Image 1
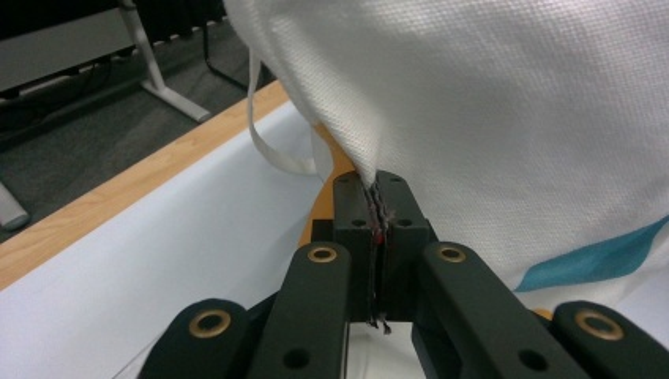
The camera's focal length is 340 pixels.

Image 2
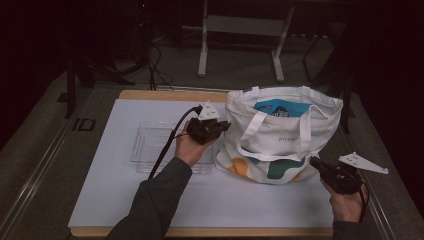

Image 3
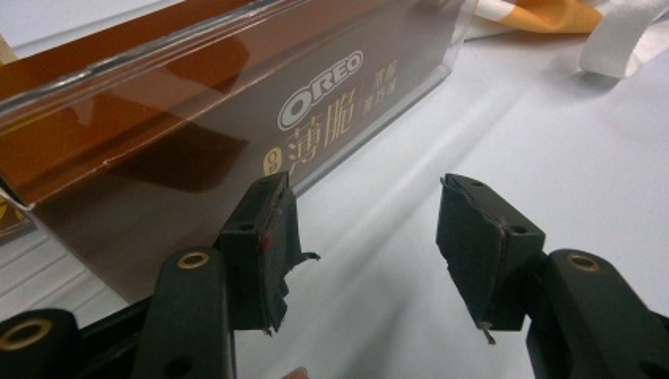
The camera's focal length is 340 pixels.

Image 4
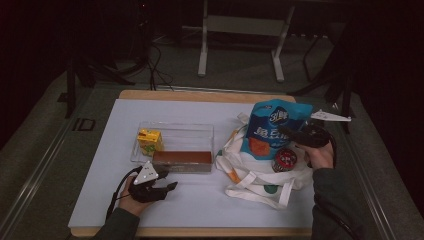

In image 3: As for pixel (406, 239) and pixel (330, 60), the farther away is pixel (406, 239).
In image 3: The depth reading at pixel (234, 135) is ninety-two millimetres.
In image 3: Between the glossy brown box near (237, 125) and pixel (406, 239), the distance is seventy-seven millimetres.
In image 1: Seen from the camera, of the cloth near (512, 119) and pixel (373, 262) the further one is the cloth near (512, 119).
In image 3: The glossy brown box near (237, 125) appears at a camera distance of ninety-one millimetres.
